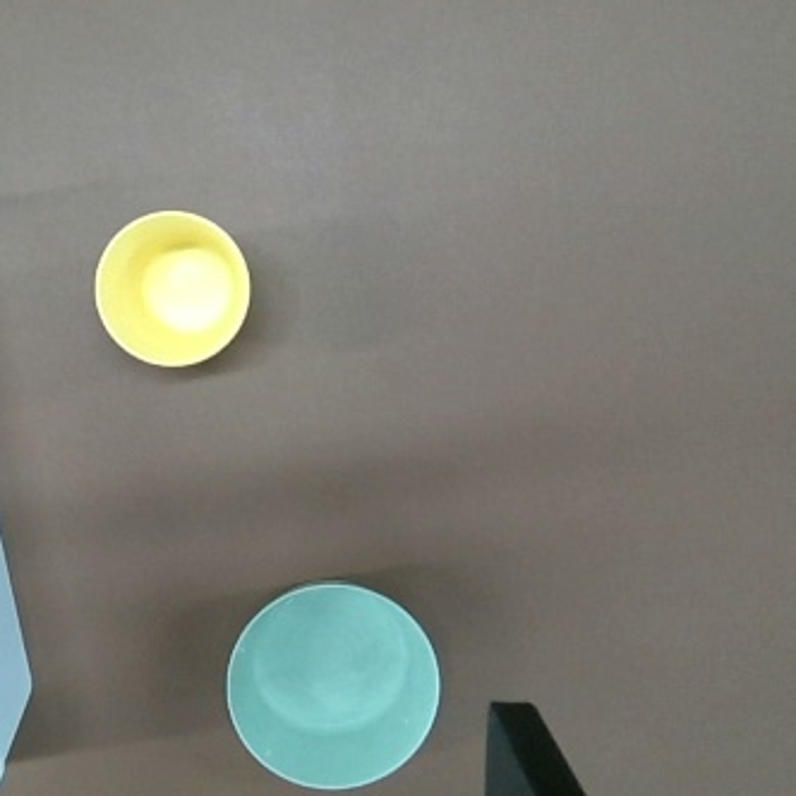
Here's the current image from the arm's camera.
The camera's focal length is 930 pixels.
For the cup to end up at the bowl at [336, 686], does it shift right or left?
right
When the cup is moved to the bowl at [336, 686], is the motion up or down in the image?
down
